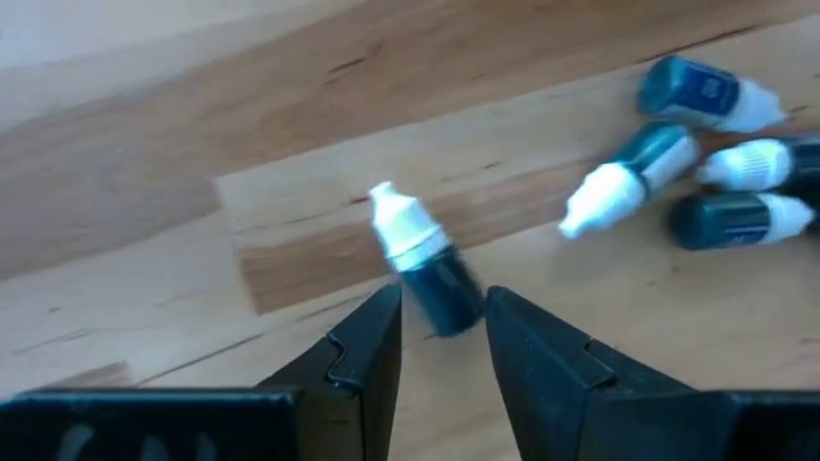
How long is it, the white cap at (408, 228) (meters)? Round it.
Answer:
0.03 meters
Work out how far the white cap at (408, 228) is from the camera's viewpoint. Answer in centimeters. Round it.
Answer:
12 centimeters
